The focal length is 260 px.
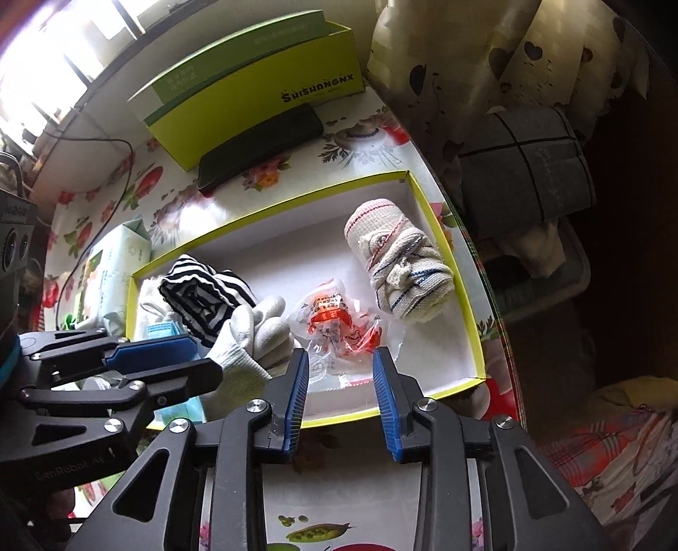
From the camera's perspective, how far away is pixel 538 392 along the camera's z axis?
431 mm

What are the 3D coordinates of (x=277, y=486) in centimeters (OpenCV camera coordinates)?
(-4.7, 15.2, 15.4)

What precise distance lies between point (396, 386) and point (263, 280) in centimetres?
14.7

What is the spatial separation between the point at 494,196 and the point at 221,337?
456 mm

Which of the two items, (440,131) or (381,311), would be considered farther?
(440,131)

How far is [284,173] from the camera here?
0.807 ft

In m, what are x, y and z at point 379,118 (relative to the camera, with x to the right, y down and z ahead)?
(0.046, -0.190, 0.247)

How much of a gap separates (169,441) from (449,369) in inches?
6.25

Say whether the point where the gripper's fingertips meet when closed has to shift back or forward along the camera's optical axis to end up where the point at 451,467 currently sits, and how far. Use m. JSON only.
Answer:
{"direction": "back", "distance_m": 0.077}

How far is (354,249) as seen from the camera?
0.169 meters

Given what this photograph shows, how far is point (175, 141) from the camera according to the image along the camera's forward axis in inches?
9.80

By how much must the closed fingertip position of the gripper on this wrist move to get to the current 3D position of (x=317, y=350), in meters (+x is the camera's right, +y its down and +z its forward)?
(-0.014, 0.001, 0.026)

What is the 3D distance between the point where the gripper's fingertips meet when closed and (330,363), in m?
0.023

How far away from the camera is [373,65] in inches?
9.80

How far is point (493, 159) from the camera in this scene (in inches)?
14.28

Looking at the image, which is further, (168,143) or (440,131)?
(440,131)

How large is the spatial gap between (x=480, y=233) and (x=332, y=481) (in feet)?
1.454

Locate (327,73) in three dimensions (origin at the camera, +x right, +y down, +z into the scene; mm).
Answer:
(-13, -263, 240)

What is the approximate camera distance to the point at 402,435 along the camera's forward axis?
71 millimetres

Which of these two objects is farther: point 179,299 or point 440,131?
point 440,131

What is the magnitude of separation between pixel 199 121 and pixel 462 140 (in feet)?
1.144

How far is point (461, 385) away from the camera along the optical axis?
129 millimetres

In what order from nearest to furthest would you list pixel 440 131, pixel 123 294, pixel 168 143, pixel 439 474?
pixel 439 474
pixel 123 294
pixel 168 143
pixel 440 131

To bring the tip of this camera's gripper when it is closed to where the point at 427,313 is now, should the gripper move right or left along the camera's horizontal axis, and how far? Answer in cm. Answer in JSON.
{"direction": "right", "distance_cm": 5.0}

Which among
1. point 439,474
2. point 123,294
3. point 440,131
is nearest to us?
point 439,474

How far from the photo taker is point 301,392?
9.7 cm

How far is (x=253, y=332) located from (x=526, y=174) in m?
0.499
